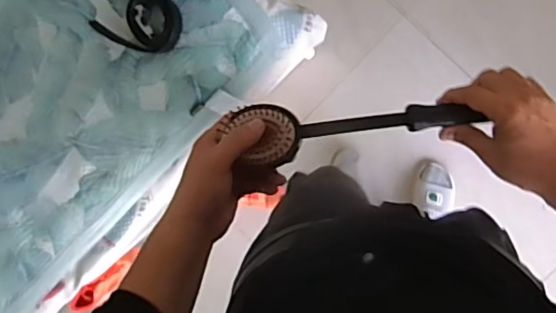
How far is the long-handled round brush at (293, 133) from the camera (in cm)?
58.9
